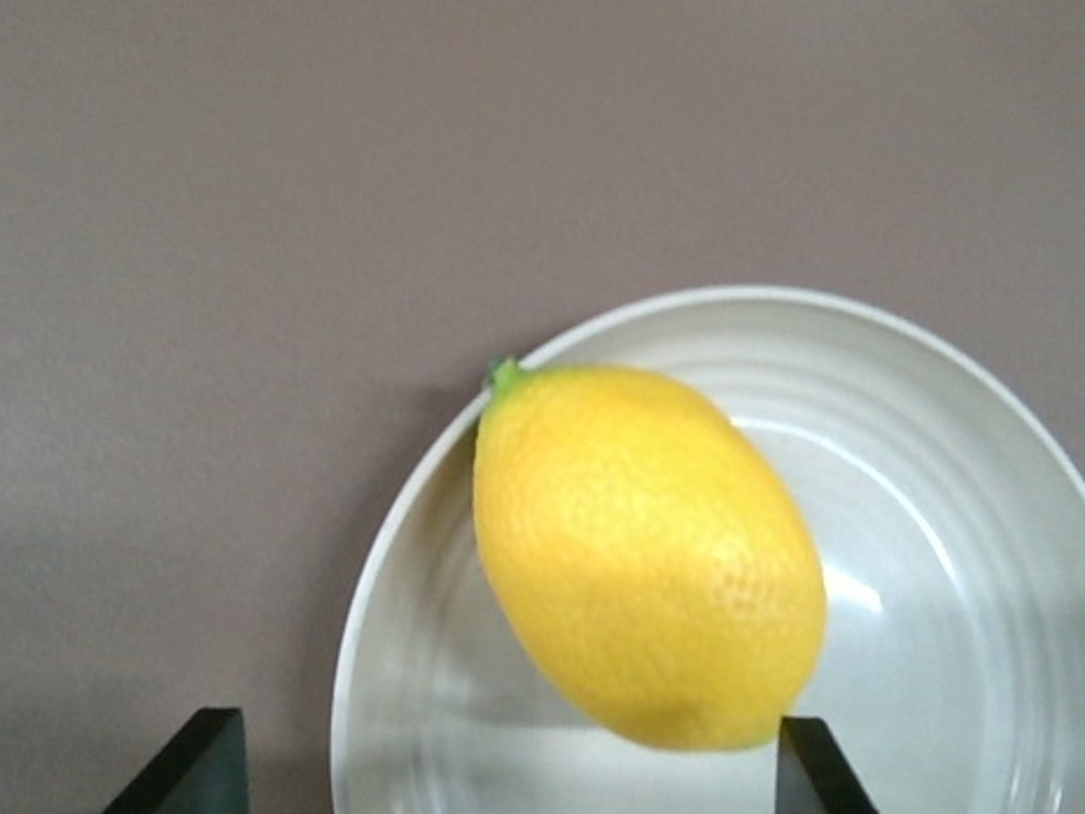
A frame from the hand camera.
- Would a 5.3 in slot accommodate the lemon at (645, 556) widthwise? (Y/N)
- Y.
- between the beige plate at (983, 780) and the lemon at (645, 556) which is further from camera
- The beige plate.
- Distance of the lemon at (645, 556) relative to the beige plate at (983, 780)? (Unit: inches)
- 5.0 in.
